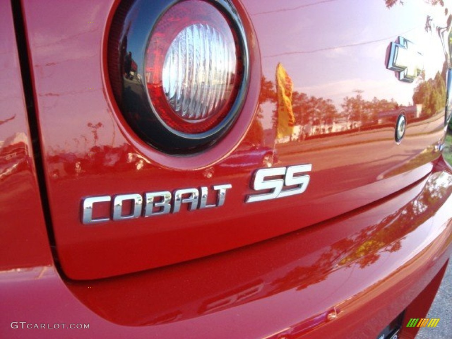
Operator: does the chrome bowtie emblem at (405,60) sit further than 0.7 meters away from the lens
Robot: yes
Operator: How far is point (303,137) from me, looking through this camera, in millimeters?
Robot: 782 millimeters
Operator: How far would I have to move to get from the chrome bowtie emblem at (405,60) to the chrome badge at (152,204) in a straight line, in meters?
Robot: 0.446 meters
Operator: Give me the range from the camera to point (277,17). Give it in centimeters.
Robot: 73.7 centimeters
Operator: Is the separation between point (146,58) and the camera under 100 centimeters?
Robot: yes
